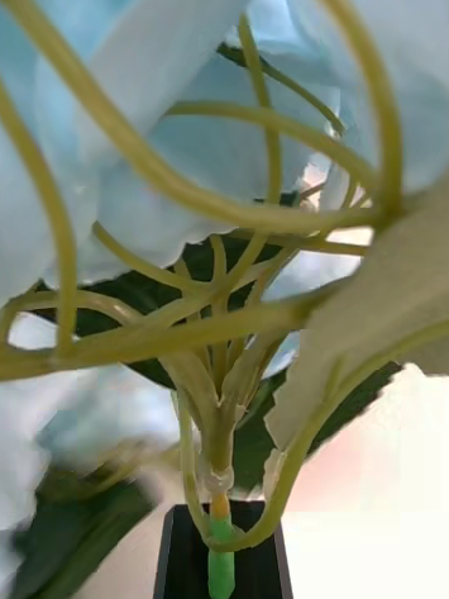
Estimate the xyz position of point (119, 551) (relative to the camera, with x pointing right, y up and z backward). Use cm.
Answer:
(-4.9, -11.8, -23.7)

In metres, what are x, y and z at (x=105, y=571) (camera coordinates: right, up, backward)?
(-0.056, -0.128, -0.238)

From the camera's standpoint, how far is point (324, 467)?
214 millimetres

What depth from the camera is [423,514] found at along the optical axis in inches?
7.99

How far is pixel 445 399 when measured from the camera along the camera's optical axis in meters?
0.202

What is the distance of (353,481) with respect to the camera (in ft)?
0.690

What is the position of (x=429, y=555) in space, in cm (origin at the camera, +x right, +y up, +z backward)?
(8.0, -10.0, -20.2)

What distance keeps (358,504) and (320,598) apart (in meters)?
0.042

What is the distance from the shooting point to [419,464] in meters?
0.204

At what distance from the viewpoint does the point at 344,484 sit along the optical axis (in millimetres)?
211

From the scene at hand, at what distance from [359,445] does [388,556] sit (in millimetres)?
44

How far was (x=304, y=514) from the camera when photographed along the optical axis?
0.215 m

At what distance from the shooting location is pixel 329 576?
212 millimetres

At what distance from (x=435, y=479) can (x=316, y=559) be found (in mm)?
59

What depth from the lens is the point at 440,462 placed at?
202mm
